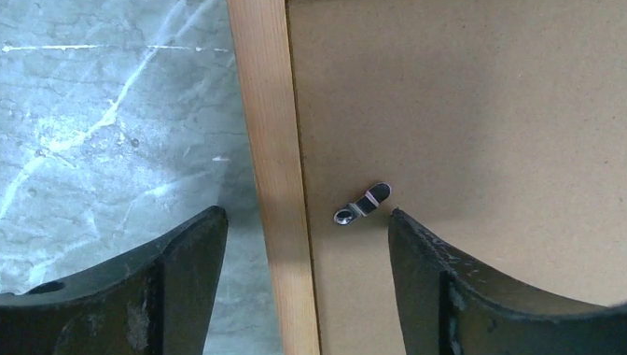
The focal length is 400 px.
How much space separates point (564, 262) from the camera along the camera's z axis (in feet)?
0.56

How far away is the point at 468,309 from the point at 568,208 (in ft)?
0.39

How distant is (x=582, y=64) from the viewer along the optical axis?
0.13 m

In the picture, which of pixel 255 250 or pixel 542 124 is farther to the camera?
pixel 255 250

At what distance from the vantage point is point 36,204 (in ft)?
0.47

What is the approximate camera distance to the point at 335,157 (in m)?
0.14

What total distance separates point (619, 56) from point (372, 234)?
0.342 ft

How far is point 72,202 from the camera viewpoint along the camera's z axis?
0.14 metres

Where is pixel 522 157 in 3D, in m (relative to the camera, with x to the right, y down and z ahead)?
(0.077, -0.007, 0.146)

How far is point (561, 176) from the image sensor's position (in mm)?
151

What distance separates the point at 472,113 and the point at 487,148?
0.051 feet

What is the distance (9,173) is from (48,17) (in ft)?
0.18

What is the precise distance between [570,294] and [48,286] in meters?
0.20

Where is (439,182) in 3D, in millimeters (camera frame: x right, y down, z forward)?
(47, 2, 148)

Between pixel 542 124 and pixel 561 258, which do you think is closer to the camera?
pixel 542 124

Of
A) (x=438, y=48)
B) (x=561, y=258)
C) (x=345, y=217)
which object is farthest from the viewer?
(x=561, y=258)

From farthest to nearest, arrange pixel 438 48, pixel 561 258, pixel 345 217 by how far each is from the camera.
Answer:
pixel 561 258
pixel 345 217
pixel 438 48

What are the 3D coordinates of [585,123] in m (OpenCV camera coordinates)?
(0.098, -0.019, 0.141)

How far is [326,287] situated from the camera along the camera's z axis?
6.55 inches

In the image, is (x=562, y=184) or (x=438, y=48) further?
(x=562, y=184)

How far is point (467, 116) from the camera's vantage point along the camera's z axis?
0.14m

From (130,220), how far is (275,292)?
0.203 ft

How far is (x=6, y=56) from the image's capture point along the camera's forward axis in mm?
120
